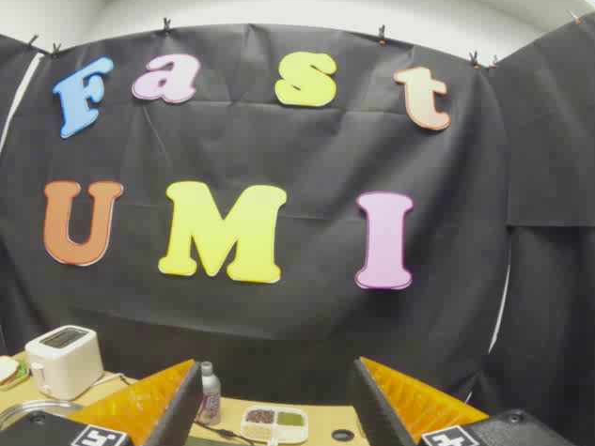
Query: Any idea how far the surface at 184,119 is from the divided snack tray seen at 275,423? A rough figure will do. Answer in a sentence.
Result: They're about 1.02 meters apart.
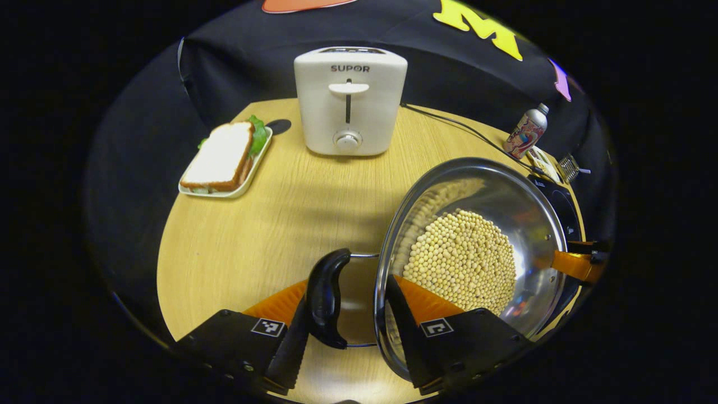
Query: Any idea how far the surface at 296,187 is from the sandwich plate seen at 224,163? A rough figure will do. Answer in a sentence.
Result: They're about 0.11 meters apart.
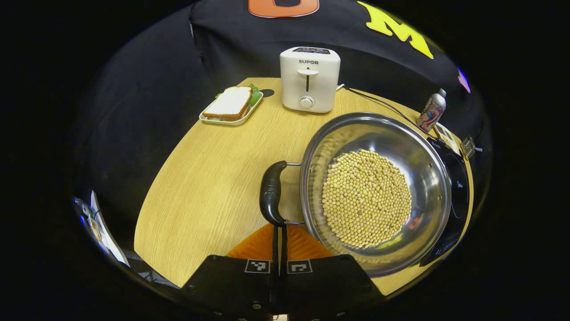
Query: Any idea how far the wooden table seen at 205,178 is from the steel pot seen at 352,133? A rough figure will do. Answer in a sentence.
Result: They're about 0.28 meters apart.
